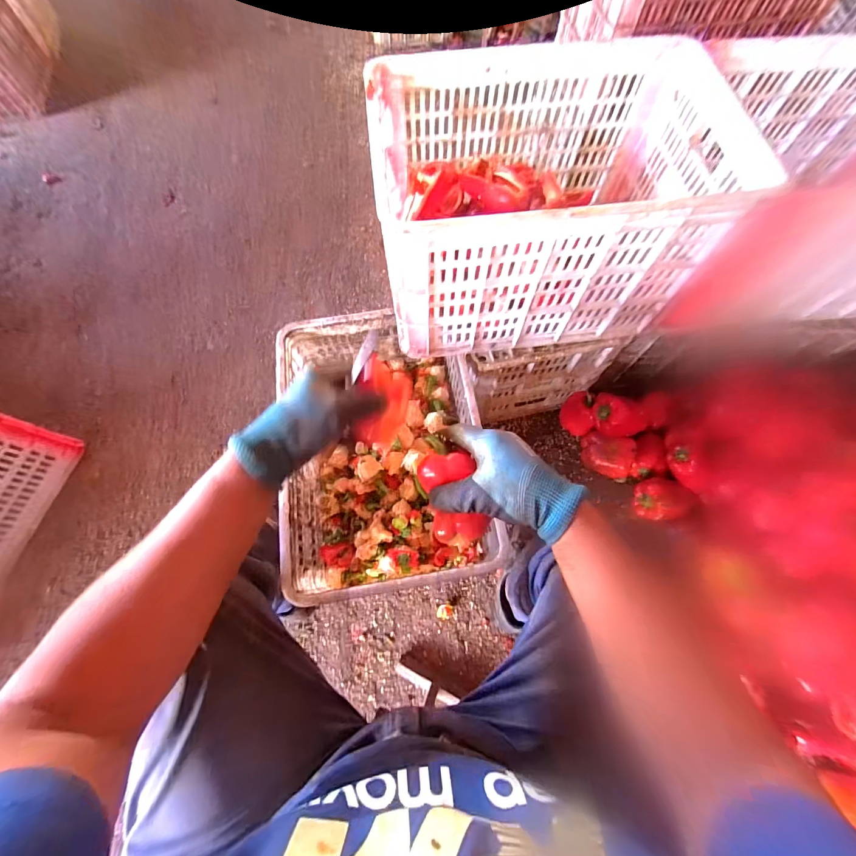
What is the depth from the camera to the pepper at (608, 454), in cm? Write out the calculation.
Edge pixels: (580, 453), (637, 452)
Actual span across the view ≈ 13.3 cm
Span in the image = √((637 - 580)² + (453 - 452)²) = 57 px
Focal length ≈ 370 px
Distance from the camera = focal length × actual span / span in the image = 370 × 13.3 / 57 = 86.3 cm
